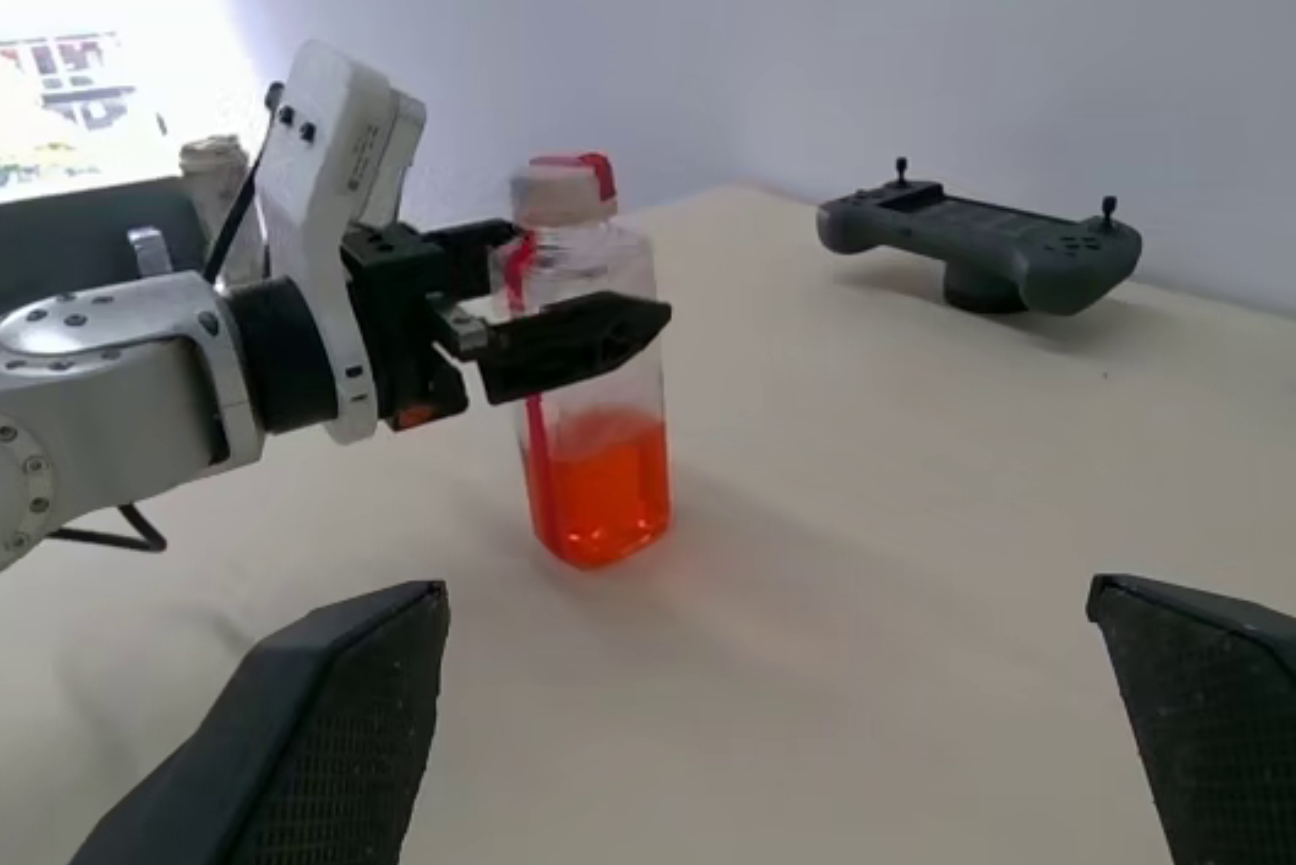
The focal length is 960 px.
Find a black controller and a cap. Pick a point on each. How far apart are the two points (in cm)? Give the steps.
Black controller: at (1015, 260), depth: about 52.7 cm
Cap: at (564, 189), depth: about 30.6 cm
Offset across the image: about 22.6 cm
Depth offset = 52.7 - 30.6 = 22.1 cm
Total distance = sqrt(offset across the image^2 + depth offset^2) = sqrt(22.6^2 + 22.1^2) = 31.6 cm
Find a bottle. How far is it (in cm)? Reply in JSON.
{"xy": [596, 457], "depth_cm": 36.4}
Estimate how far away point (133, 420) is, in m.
0.281
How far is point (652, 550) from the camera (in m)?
0.394
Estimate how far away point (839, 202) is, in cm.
62.7
